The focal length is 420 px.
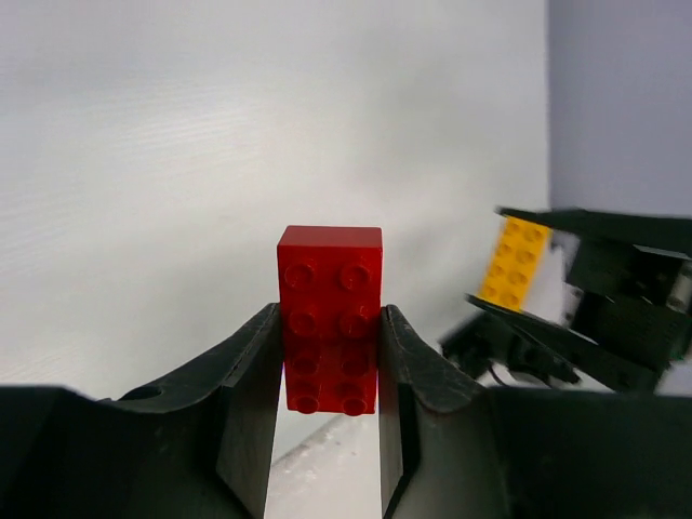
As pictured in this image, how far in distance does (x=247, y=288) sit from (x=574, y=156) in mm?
641

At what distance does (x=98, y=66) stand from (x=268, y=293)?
0.721 ft

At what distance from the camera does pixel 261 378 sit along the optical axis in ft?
0.352

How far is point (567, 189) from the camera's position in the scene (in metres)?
0.764

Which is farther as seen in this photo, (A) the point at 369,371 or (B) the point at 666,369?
(B) the point at 666,369

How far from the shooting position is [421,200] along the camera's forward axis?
1.699 feet

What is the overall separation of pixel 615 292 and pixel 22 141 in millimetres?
399

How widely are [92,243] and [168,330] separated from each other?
3.51 inches

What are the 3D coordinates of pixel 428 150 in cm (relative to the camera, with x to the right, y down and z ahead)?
(10.5, -14.0, 51.1)

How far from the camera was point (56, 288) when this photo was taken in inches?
11.24

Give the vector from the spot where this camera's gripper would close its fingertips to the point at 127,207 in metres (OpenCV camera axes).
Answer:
(-0.151, -0.060, 0.156)

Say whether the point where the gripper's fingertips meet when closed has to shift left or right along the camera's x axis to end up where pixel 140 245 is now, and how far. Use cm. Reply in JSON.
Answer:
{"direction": "left", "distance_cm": 14.6}

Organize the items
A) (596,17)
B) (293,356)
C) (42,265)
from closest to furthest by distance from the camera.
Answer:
(293,356) < (42,265) < (596,17)

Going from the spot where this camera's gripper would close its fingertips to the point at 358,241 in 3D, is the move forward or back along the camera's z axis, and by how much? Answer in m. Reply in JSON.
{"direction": "back", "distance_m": 0.020}

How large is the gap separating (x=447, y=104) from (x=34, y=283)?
46.3 cm

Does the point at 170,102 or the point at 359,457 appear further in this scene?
the point at 359,457

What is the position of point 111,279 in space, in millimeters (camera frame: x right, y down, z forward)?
(-168, 10, 308)

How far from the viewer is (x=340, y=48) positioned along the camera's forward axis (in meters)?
0.402

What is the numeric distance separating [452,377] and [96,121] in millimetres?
300

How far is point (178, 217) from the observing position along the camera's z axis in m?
0.332

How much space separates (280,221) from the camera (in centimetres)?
39.3

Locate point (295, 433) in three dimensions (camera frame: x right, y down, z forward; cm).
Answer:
(-4.9, 17.9, 45.1)

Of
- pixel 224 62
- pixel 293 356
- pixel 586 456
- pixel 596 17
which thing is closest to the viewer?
pixel 586 456

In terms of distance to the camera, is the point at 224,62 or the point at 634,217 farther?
the point at 224,62

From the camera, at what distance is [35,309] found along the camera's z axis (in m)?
0.280

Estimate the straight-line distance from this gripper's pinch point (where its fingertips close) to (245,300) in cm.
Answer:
24.8

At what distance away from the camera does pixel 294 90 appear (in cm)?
37.8
